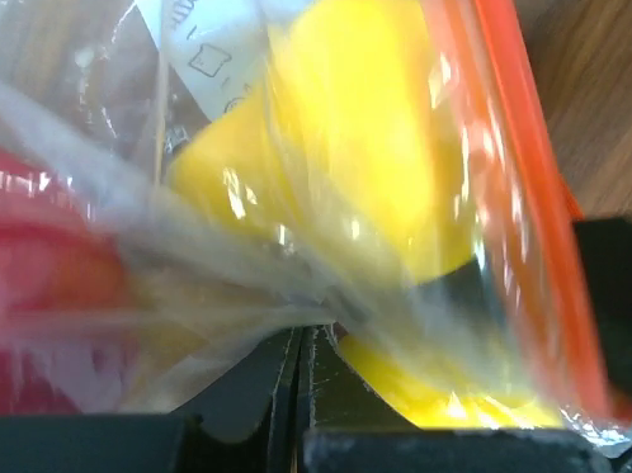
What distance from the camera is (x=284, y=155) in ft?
0.348

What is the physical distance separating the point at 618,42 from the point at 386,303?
0.447 feet

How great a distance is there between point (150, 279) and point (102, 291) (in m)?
0.014

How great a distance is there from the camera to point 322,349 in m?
0.109

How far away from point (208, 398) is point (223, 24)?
92 mm

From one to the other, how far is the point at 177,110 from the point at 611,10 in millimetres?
147

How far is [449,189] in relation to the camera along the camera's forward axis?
0.306 feet

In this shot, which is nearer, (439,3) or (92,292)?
(439,3)

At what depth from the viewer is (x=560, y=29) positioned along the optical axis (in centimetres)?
16.2

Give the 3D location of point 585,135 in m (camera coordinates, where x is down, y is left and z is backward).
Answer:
(-0.038, -0.100, -0.180)

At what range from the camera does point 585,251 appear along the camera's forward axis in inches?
4.92

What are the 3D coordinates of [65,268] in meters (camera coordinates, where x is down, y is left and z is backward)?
(0.009, 0.067, -0.134)

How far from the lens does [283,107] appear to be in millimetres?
104

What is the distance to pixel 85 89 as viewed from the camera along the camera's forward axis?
132 mm

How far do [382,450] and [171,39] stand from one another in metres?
0.123

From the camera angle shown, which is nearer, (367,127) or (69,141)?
(367,127)

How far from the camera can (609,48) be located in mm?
168

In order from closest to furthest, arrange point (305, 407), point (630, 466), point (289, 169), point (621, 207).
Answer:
point (305, 407)
point (289, 169)
point (621, 207)
point (630, 466)

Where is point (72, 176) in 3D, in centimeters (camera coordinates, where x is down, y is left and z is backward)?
(-1.6, 6.5, -13.4)

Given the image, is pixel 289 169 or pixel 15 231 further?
pixel 15 231

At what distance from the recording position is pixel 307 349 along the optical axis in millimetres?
110

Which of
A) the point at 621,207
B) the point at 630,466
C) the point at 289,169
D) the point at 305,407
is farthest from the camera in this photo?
the point at 630,466
